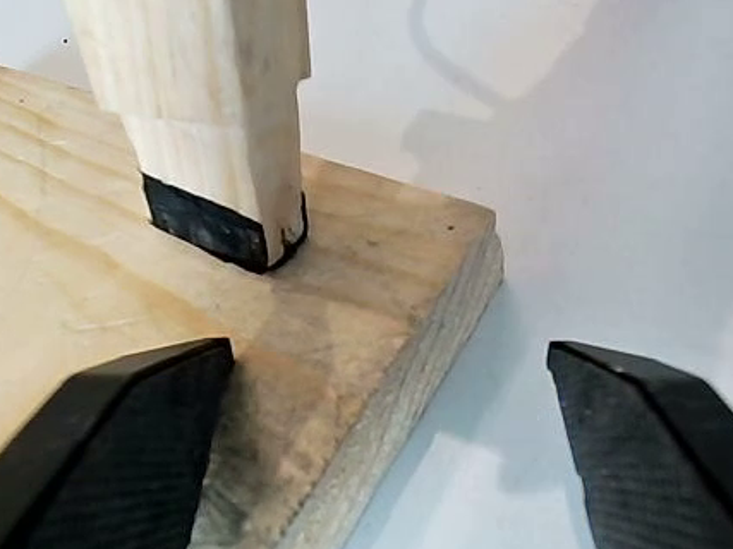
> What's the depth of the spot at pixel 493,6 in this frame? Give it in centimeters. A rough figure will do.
20 centimeters
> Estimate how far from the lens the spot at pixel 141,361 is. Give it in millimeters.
79 millimeters
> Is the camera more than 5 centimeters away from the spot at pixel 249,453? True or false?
true
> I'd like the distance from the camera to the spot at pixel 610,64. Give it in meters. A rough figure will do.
0.17 meters
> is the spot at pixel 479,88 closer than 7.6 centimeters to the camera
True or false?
false
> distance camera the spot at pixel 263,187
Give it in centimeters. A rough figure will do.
10 centimeters
